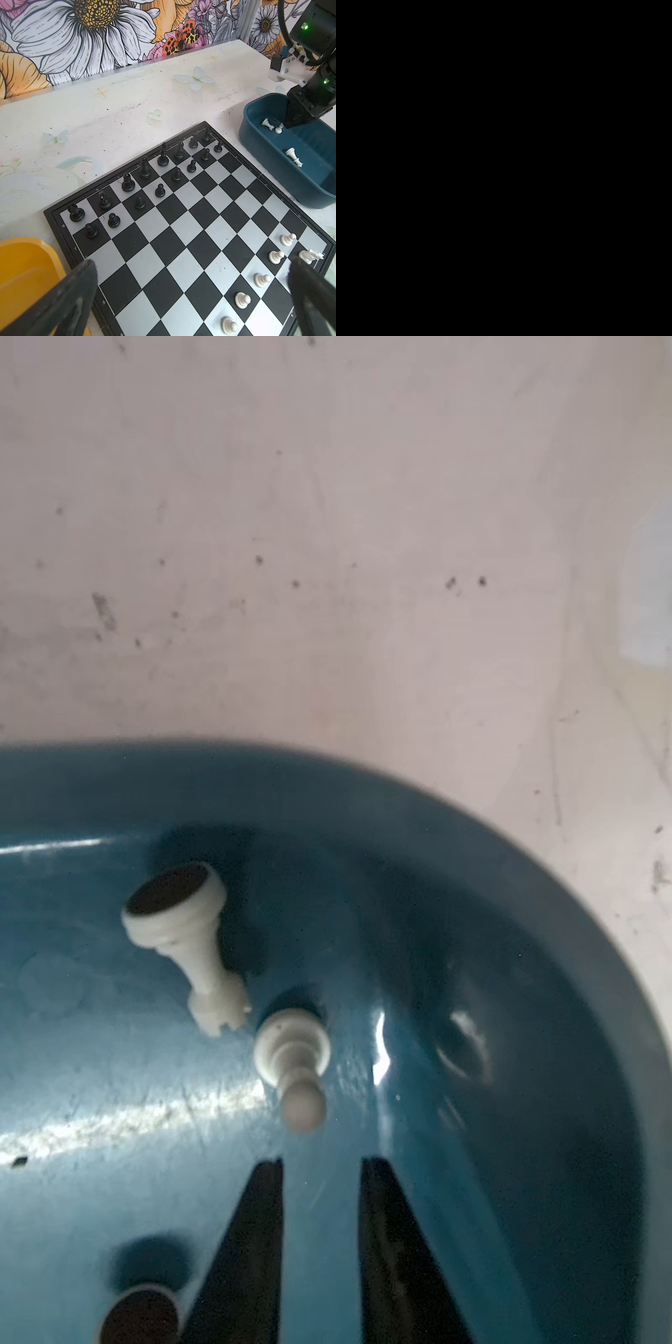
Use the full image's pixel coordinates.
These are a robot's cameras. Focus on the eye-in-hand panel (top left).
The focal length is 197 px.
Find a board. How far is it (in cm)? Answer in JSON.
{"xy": [178, 233], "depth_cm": 28.6}
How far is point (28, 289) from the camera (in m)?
0.23
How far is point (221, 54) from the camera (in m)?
0.68
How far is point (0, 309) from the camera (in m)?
0.21
